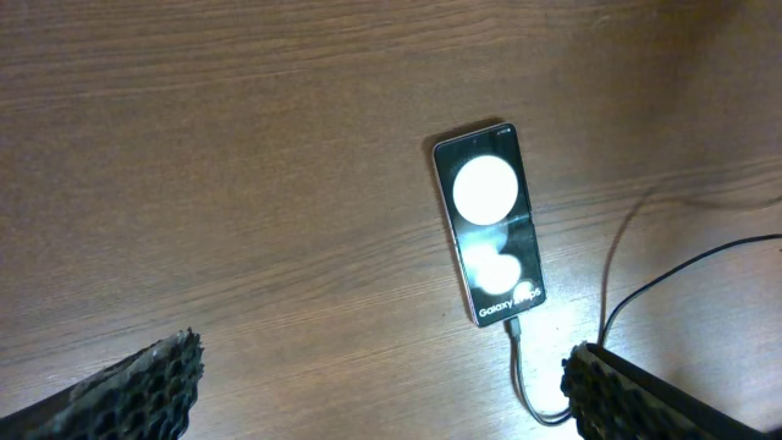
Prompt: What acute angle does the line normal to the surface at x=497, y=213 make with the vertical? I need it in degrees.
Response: Roughly 2°

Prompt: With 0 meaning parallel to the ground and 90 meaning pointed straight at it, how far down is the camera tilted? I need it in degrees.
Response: Roughly 74°

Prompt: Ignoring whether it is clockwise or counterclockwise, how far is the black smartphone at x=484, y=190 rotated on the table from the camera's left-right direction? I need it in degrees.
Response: Roughly 74°

